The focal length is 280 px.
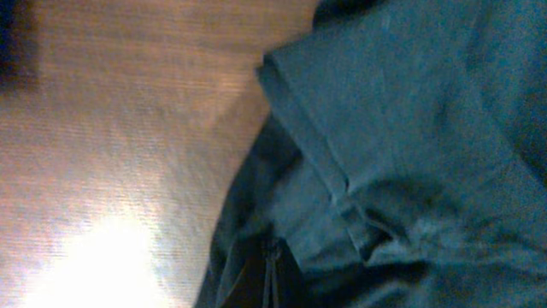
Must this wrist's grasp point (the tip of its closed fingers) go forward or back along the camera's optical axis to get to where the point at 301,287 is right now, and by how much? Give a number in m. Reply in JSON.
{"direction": "back", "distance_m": 0.033}

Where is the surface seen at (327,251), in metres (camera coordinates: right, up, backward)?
(0.024, -0.044, -0.126)

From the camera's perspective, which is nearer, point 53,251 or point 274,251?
point 274,251

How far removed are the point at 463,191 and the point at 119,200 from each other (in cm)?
15.4

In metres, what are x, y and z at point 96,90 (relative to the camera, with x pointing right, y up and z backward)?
(-0.074, 0.027, -0.114)

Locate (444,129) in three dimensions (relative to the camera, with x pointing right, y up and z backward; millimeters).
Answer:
(71, 10, -115)

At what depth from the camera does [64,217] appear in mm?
128

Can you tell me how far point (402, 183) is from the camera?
12.0 centimetres

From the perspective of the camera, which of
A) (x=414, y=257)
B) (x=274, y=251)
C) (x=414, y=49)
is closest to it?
(x=274, y=251)

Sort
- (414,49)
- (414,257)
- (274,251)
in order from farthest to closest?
1. (414,257)
2. (414,49)
3. (274,251)

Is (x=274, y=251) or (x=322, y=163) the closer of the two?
(x=274, y=251)

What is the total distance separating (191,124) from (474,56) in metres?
0.117

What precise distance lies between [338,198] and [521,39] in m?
0.093

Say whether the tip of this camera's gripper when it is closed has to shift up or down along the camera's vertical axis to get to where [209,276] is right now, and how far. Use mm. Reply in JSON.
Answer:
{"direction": "down", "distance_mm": 25}

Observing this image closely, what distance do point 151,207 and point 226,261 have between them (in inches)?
1.66

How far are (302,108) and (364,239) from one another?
0.212ft

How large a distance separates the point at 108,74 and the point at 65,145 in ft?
0.124

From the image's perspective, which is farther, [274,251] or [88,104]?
[88,104]

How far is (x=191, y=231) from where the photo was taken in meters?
0.128

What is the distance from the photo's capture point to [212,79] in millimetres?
113

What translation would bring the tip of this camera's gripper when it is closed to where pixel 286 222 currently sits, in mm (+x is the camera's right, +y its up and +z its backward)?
(6, 4, -27)

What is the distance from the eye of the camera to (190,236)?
129mm

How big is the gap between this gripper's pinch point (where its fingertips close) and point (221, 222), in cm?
3.9

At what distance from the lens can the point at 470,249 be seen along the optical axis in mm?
126

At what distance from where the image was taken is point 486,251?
0.126 meters

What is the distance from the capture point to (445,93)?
0.111 meters

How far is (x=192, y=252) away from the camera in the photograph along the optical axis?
0.131 m
